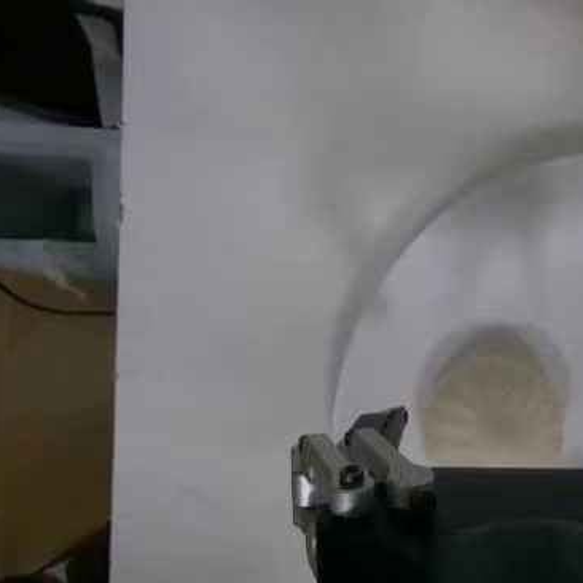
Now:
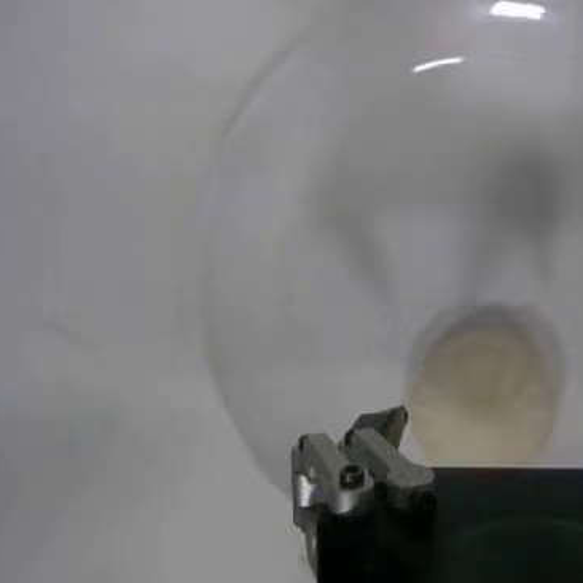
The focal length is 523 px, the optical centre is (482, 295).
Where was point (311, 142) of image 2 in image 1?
[434, 308]
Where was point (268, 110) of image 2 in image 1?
[394, 282]
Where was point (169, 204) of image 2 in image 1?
[299, 370]
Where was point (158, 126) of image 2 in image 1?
[287, 296]
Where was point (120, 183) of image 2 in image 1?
[253, 352]
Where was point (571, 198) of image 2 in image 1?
out of view
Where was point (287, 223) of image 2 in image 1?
[412, 385]
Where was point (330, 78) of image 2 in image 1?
[453, 249]
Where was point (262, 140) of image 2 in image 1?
[389, 310]
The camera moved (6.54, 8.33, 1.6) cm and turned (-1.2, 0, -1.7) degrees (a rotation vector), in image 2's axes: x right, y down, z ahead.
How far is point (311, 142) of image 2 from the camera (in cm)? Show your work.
In image 1: (434, 308)
Lens distortion: small
Without the rotation = (434, 308) rotated by (1.2, 0, 1.7) degrees = (434, 296)
Shift in y = 296 - 142 = 154 px
Pixels from centre = 296 - 295 = 1 px
Depth = (focal length * move down - pixels from centre * move ahead) / shift = (523 * 8.33 - 1 * 1.6) / 154 = (4356.59 - 1.6) / 154 = 4354.99 / 154 = 28.3 cm
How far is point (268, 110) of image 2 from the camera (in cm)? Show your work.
In image 1: (394, 282)
Lens distortion: small
Without the rotation = (394, 282) rotated by (1.2, 0, 1.7) degrees = (395, 268)
Shift in y = 268 - 110 = 158 px
Pixels from centre = 268 - 295 = -27 px
Depth = (focal length * move down - pixels from centre * move ahead) / shift = (523 * 8.33 - (-27) * 1.6) / 158 = (4356.59 - (-43.2)) / 158 = 4399.79 / 158 = 27.8 cm
